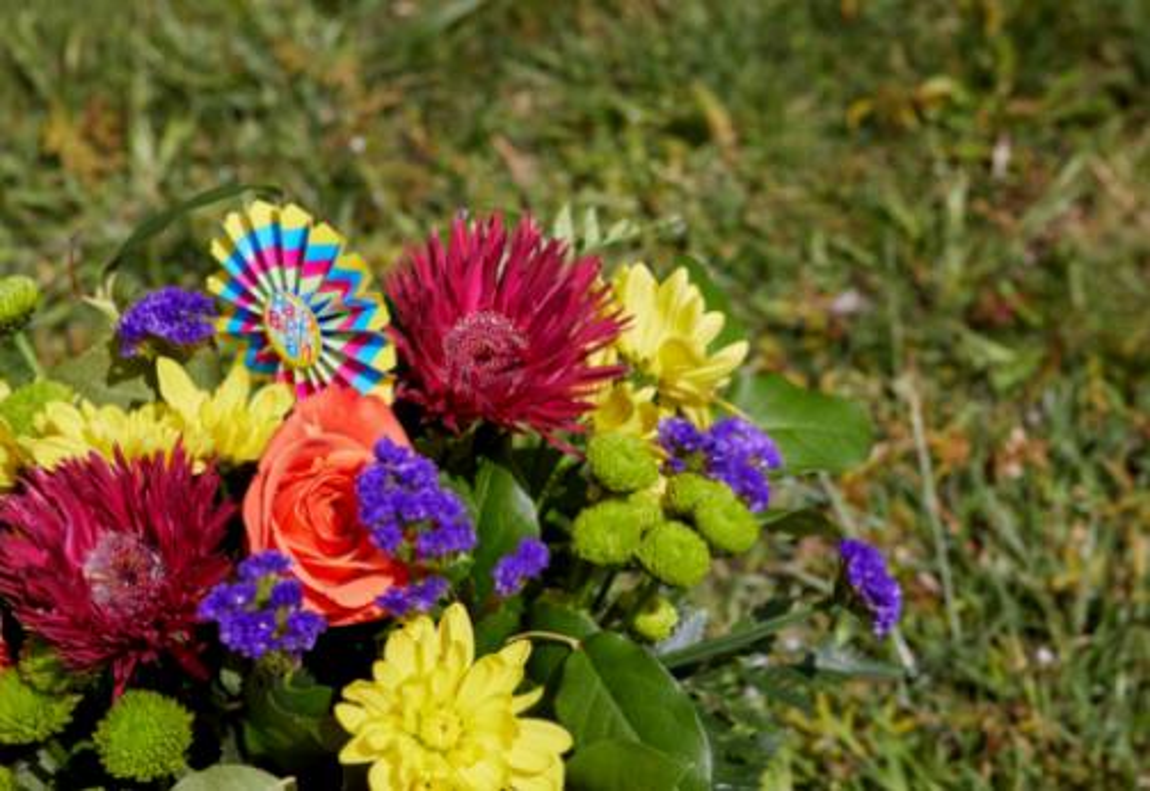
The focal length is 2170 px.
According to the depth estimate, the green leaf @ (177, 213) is 67.6 centimeters from the camera.
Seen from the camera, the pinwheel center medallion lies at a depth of 63.4 centimeters.
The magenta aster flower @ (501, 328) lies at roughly 63.1 centimeters from the camera.
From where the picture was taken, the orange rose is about 59.7 centimeters away.
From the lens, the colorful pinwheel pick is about 63.6 centimeters away.
